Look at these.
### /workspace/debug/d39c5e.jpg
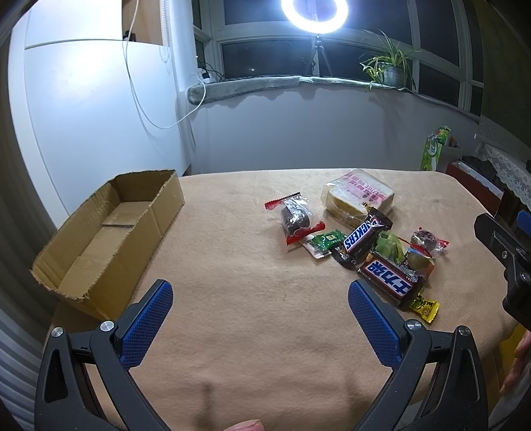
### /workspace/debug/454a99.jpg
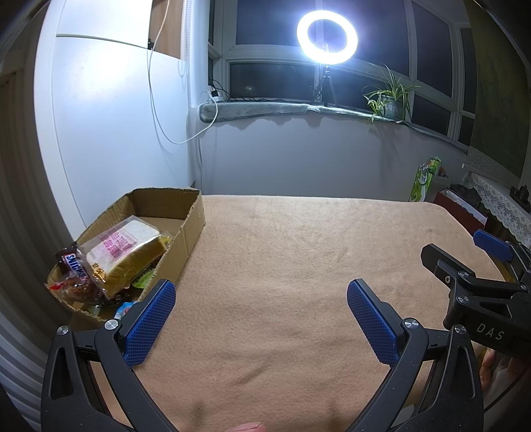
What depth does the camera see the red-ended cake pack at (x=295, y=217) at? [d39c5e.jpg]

Approx. 25.7 centimetres.

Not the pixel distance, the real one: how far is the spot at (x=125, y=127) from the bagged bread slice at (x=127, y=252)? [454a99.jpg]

Approx. 29.9 centimetres.

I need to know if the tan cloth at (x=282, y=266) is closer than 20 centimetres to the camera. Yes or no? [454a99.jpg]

No.

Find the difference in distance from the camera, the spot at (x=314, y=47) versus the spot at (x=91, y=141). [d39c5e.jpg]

Approx. 33.7 centimetres.

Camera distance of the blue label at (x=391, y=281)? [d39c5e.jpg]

Approx. 17.8 centimetres.

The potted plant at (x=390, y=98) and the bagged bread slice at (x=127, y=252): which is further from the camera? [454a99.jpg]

The potted plant.

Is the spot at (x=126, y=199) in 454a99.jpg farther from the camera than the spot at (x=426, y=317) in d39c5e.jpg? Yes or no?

Yes.

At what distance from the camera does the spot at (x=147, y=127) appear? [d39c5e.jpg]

Approx. 49.7 centimetres.

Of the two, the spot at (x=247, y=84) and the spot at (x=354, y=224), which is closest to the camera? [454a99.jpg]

The spot at (x=354, y=224).

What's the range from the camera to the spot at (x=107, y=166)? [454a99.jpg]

Approx. 29.5 centimetres.

